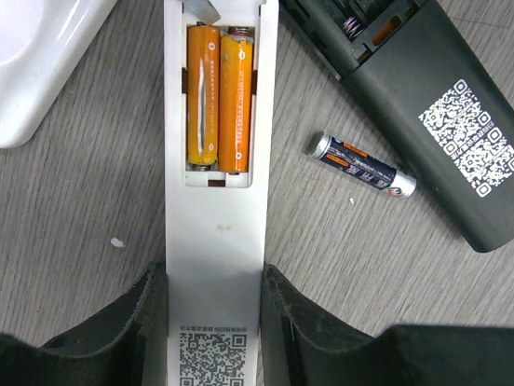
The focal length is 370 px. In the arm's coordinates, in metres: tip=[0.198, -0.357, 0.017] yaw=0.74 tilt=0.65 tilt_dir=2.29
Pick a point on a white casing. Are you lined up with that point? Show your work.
White casing: pixel (215, 224)
Spot straight below the gripper: (215, 270)
Error right in the picture ≈ 0.000 m
Error up in the picture ≈ 0.023 m
Picture right, in the arm's axes = (cos(yaw), sin(yaw)) = (cos(0.74), sin(0.74)) = (0.738, 0.674)
Picture up, in the arm's axes = (-sin(yaw), cos(yaw)) = (-0.674, 0.738)
Move = error right × picture right + error up × picture up = 0.000 × (0.738, 0.674) + 0.023 × (-0.674, 0.738) = (-0.016, 0.017) m
Goal = tip + move = (0.198, -0.357) + (-0.016, 0.017) = (0.182, -0.340) m
Distance to move = √((-0.016)² + 0.017²) = 0.023 m
Lined up (within 0.02 m)? 0.023 ≥ 0.02, so no
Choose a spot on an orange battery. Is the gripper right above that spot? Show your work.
Orange battery: pixel (202, 37)
Spot straight below the gripper: (215, 270)
Error right in the picture ≈ -0.004 m
Error up in the picture ≈ 0.083 m
Picture right, in the arm's axes = (cos(yaw), sin(yaw)) = (cos(0.74), sin(0.74)) = (0.738, 0.674)
Picture up, in the arm's axes = (-sin(yaw), cos(yaw)) = (-0.674, 0.738)
Move = error right × picture right + error up × picture up = -0.004 × (0.738, 0.674) + 0.083 × (-0.674, 0.738) = (-0.059, 0.059) m
Goal = tip + move = (0.198, -0.357) + (-0.059, 0.059) = (0.139, -0.298) m
Distance to move = √((-0.059)² + 0.059²) = 0.083 m
Lined up (within 0.02 m)? 0.083 ≥ 0.02, so no
